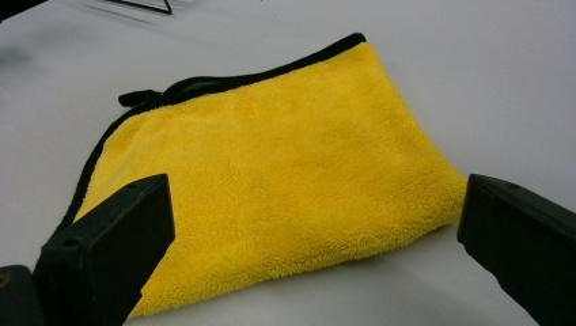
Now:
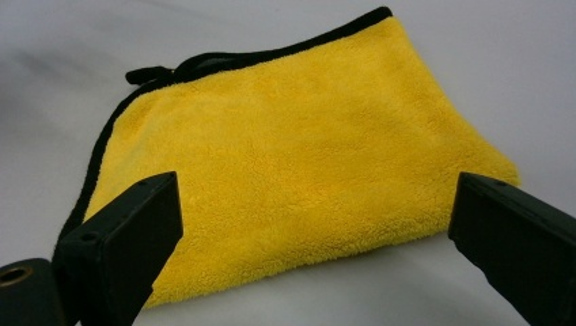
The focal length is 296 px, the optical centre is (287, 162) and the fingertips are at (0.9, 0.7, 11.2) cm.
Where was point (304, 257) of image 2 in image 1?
[269, 271]
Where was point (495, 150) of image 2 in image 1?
[451, 167]
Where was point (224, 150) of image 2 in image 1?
[203, 168]
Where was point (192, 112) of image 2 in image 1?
[176, 132]
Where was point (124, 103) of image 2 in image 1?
[114, 125]
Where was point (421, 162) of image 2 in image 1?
[385, 179]
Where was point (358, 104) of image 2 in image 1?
[330, 124]
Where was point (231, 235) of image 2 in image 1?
[202, 250]
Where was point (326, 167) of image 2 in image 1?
[296, 185]
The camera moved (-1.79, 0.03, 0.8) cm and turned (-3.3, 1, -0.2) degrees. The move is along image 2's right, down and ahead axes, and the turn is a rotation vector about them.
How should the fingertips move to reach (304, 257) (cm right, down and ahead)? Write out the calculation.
Same point in image 1: (269, 271)
Lens distortion: small
Without the rotation = (269, 271) rotated by (3.3, -1, 0.2) degrees = (264, 252)
Parallax in x = 264 - 304 = -40 px
Pixels from centre = 264 - 287 = -23 px
Depth = (focal length * move right - pixels from centre * move ahead) / parallax = (296 * (-1.79) - (-23) * 0.8) / (-40) = (-529.84 - (-18.4)) / (-40) = -511.44 / (-40) = 12.8 cm
Right of the camera = (x - centre x) * depth / focal length = (304 - 287) * 12.8 / 296 = 0.7 cm
Down from the camera = (y - centre y) * depth / focal length = (257 - 162) * 12.8 / 296 = 4.1 cm
From the fingertips = (right, down, depth) - fingertips = (0.7, 4.1, 12.8) - (0.9, 0.7, 11.2) = (-0.2, 3.4, 1.6) cm
Between the fingers? no
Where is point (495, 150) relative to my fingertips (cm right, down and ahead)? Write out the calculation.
Same point in image 1: (451, 167)
Lens distortion: small
Without the rotation = (451, 167) rotated by (3.3, -1, 0.2) degrees = (444, 151)
Parallax in x = 444 - 495 = -51 px
Pixels from centre = 444 - 287 = 157 px
Depth = (focal length * move right - pixels from centre * move ahead) / parallax = (296 * (-1.79) - 157 * 0.8) / (-51) = (-529.84 - 125.6) / (-51) = -655.44 / (-51) = 12.9 cm
Right of the camera = (x - centre x) * depth / focal length = (495 - 287) * 12.9 / 296 = 9.1 cm
Down from the camera = (y - centre y) * depth / focal length = (150 - 162) * 12.9 / 296 = -0.5 cm
From the fingertips = (right, down, depth) - fingertips = (9.1, -0.5, 12.9) - (0.9, 0.7, 11.2) = (8.2, -1.2, 1.7) cm
Between the fingers? no
